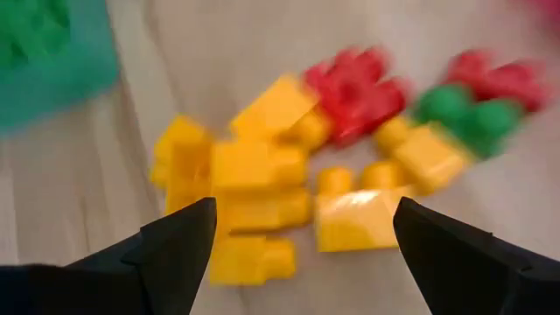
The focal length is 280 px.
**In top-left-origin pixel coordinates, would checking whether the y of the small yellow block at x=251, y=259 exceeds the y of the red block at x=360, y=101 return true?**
yes

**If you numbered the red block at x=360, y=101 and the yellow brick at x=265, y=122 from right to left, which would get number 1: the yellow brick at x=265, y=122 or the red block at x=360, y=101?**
the red block

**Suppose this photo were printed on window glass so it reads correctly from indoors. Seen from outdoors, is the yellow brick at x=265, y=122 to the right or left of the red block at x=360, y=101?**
right

